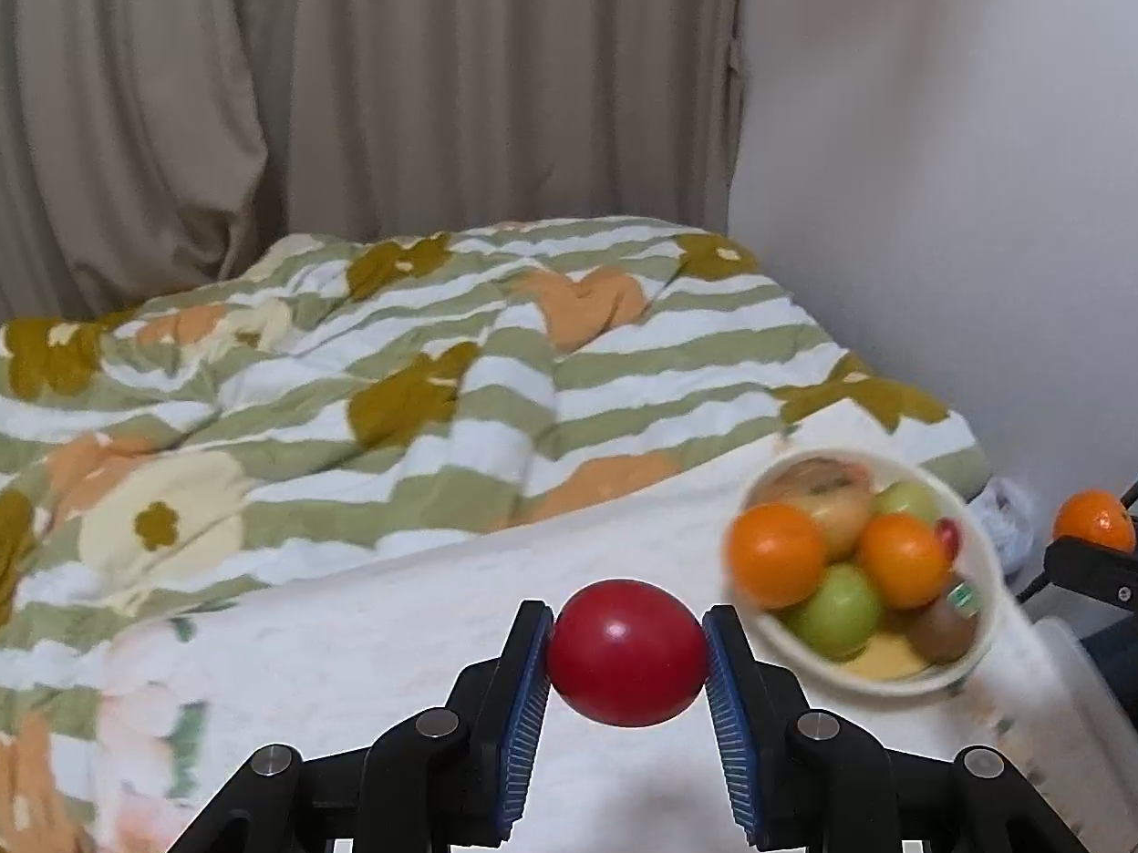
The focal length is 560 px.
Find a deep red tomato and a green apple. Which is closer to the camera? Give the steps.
Deep red tomato: at (625, 652), depth ≈ 10.0 cm
Green apple: at (838, 619), depth ≈ 29.1 cm
Compare the depths: 10.0 < 29.1
Closer: deep red tomato
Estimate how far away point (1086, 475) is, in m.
0.632
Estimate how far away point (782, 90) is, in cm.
98.7
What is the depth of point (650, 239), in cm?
113.1
